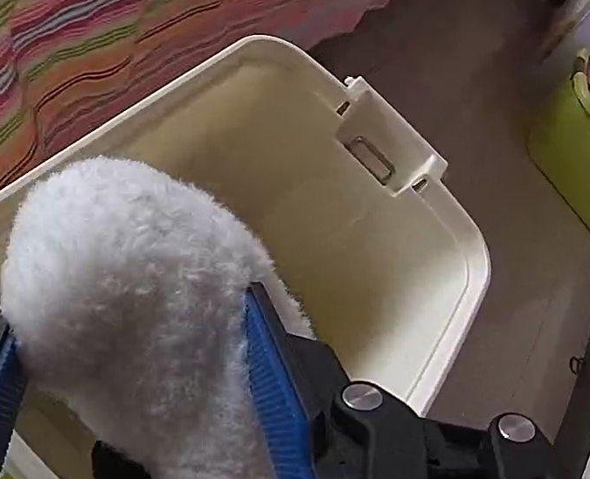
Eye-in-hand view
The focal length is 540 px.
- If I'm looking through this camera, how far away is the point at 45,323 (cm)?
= 9.4
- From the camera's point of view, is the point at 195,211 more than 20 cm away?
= No.
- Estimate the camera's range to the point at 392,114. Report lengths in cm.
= 27.0
